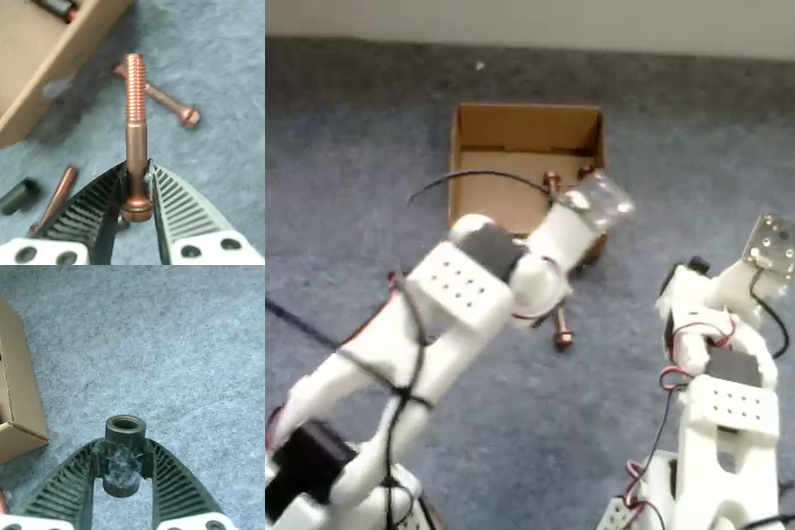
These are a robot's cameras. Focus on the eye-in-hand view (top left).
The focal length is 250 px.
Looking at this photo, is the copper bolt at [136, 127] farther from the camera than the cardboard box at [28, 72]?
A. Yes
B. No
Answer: B
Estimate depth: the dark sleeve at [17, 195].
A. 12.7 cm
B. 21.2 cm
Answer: B
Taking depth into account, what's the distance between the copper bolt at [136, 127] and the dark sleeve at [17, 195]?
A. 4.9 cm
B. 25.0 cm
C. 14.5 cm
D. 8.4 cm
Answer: C
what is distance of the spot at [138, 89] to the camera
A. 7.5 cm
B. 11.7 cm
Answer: B
